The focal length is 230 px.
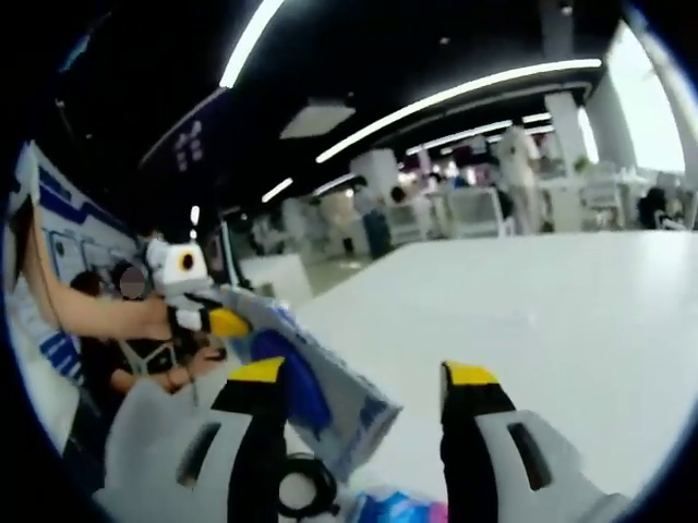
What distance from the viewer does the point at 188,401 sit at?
0.386 metres

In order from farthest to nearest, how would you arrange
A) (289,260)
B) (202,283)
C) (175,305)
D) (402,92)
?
(402,92) → (289,260) → (202,283) → (175,305)

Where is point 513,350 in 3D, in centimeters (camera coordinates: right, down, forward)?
(26.3, 15.3, 31.7)

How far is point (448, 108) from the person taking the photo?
3.855 m

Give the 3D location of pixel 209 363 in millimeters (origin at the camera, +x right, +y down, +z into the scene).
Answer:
(-452, 305, 537)

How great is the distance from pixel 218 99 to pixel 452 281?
0.970 metres

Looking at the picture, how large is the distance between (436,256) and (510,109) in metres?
5.252

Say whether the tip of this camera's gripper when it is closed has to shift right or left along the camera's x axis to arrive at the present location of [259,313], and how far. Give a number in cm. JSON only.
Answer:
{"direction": "left", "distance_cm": 10.5}

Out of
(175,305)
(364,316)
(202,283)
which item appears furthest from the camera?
(364,316)

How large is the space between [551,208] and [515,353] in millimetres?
2817

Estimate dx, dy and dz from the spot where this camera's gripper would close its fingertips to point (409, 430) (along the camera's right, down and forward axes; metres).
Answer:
(0.055, 0.177, 0.123)

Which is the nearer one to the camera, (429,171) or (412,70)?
(412,70)

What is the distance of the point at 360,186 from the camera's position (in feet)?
12.169

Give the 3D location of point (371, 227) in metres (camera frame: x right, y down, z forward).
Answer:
(0.166, -0.558, 3.711)

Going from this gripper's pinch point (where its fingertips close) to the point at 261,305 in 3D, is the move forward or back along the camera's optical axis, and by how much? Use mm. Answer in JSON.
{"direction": "forward", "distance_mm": 63}

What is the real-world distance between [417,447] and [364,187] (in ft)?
12.298

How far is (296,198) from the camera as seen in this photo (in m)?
5.337

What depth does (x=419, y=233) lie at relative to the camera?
2.821 metres

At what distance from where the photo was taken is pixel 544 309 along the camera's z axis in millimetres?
368

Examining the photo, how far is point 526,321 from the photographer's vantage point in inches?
14.34

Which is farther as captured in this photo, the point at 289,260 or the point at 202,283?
the point at 289,260

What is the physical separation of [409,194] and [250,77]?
7.798 ft

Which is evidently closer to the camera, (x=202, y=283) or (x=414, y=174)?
(x=202, y=283)

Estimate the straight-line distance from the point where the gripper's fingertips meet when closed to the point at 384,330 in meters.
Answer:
0.420

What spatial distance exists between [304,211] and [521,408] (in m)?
5.598

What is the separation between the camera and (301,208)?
5.372 meters

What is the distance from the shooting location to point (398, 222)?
9.763ft
